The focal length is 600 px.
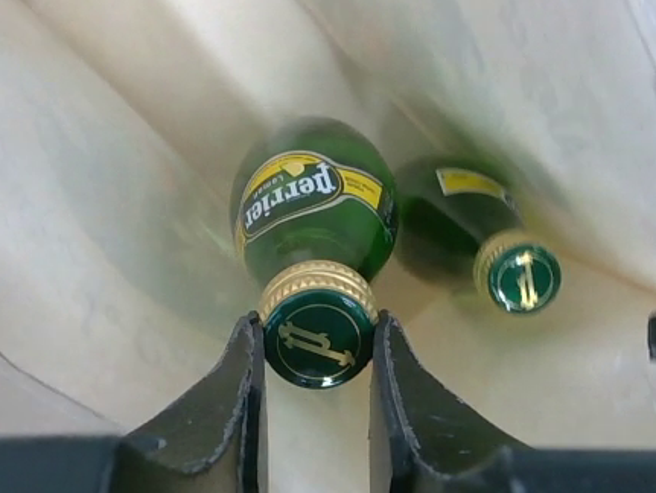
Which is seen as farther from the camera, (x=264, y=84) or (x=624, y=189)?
(x=264, y=84)

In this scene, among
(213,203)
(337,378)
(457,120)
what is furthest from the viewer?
(213,203)

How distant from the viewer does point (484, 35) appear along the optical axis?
0.205m

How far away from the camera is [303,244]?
0.180 m

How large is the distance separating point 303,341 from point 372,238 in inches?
2.66

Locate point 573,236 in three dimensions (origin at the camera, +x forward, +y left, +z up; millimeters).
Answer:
(227, -94, 4)

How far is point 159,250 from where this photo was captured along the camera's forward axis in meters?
0.259

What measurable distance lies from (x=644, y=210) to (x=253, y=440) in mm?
141

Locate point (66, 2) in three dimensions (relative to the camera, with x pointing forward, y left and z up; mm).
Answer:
(346, 152, 142)

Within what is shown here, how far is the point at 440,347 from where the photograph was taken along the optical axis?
10.93 inches

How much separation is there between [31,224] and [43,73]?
0.275 feet

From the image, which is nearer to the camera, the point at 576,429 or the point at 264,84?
the point at 576,429

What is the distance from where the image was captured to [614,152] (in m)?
0.172

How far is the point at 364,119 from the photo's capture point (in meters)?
0.365

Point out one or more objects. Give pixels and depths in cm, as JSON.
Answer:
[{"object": "bottle", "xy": [312, 210], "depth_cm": 18.7}]

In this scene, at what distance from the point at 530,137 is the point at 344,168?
0.228 feet

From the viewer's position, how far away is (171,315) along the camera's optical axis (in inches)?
8.85

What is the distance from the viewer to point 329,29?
0.351 meters
